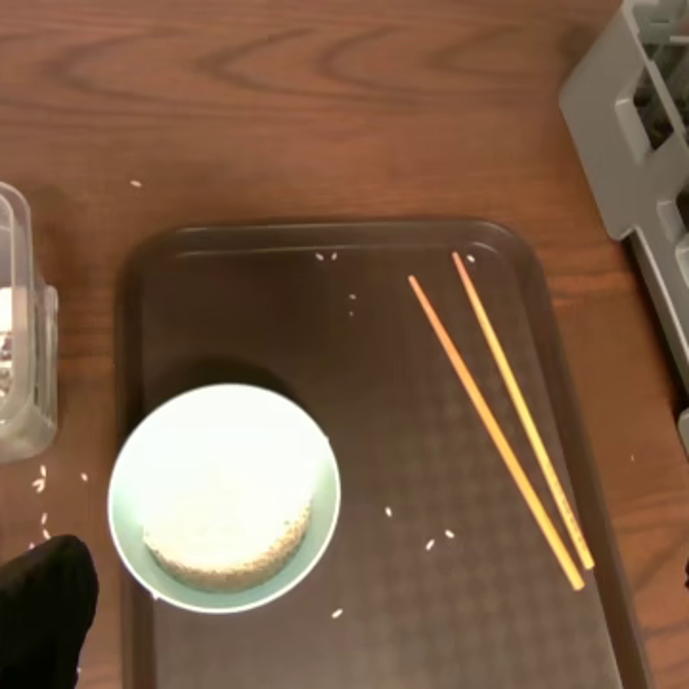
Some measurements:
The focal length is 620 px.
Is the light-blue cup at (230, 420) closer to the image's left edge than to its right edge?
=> yes
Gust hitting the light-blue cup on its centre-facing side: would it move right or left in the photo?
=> left
